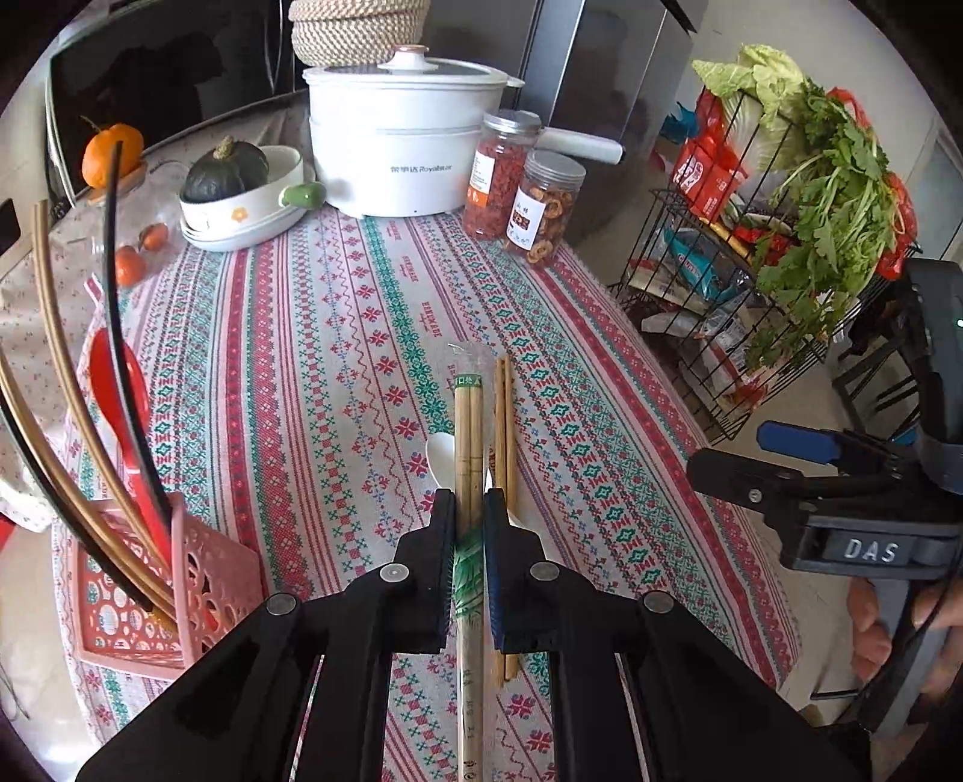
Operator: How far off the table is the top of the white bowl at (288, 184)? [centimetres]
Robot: 7.8cm.
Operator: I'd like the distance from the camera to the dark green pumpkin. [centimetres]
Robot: 26.6cm.
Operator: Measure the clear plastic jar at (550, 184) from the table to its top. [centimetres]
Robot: 11.9cm.
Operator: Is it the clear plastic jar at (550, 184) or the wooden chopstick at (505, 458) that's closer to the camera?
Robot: The wooden chopstick.
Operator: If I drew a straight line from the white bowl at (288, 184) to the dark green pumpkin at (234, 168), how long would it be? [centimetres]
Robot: 6.8cm.
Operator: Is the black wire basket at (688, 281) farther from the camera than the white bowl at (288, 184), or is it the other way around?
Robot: The black wire basket.
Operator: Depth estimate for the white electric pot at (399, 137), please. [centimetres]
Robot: 28.6cm.
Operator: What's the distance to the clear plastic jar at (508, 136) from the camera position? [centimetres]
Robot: 28.5cm.
